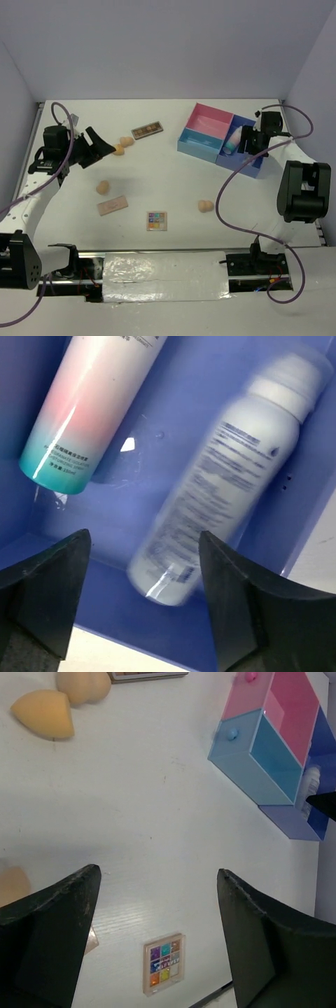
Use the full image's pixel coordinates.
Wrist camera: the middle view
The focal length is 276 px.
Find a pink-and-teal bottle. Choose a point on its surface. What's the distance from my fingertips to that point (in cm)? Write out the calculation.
Where the fingertips would meet: pixel (143, 537), depth ≈ 14.9 cm
Pink-and-teal bottle: pixel (98, 399), depth ≈ 14.4 cm
Ahead = object depth - fingertip depth = 14.4 - 14.9 = -0.5 cm
Right of the fingertips ≈ -2.3 cm
Down from the fingertips ≈ -7.3 cm
Distance = √(ahead² + right² + down²) = √((-0.5)² + (-2.3)² + (-7.3)²) = 7.7 cm
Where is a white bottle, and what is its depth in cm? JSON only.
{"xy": [232, 476], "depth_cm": 14.6}
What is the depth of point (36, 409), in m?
0.173
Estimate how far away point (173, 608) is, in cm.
19.4
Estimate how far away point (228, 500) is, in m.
0.148
